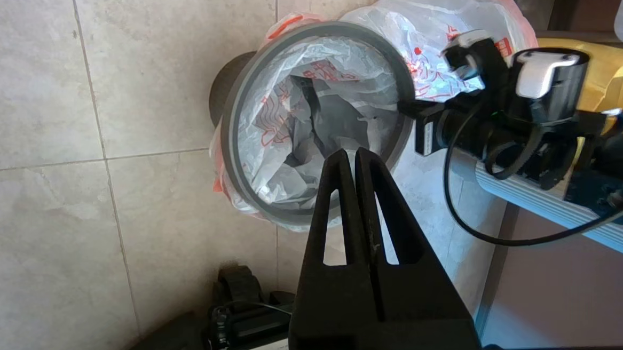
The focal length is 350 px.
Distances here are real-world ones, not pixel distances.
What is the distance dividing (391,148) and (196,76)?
14.34 inches

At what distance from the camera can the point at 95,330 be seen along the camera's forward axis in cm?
68.6

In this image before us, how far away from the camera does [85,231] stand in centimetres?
61.9

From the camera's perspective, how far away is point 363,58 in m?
0.405

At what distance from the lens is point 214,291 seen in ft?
2.475

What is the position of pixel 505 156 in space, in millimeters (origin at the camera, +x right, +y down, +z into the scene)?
(182, -17, 318)

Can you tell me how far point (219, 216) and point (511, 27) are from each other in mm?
658

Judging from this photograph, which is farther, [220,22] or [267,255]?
[267,255]

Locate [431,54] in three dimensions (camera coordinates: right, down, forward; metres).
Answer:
(0.223, -0.225, 0.639)

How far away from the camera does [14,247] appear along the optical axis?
58.2 centimetres

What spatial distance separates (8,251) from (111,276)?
0.522ft

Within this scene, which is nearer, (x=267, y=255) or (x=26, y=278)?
(x=26, y=278)

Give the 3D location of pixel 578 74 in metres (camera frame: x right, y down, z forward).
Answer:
(0.204, -0.077, 0.257)

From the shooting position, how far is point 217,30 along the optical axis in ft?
1.964

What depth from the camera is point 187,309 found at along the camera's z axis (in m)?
0.757

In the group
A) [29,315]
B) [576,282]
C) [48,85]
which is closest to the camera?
[48,85]

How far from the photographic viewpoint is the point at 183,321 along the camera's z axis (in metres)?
0.701

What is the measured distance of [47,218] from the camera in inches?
23.12

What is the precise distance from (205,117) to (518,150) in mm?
512

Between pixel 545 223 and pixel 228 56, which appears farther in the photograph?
pixel 545 223

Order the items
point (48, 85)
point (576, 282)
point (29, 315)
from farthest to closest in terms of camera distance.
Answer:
1. point (576, 282)
2. point (29, 315)
3. point (48, 85)

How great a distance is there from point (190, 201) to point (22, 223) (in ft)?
0.850

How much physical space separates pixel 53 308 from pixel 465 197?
3.442 ft
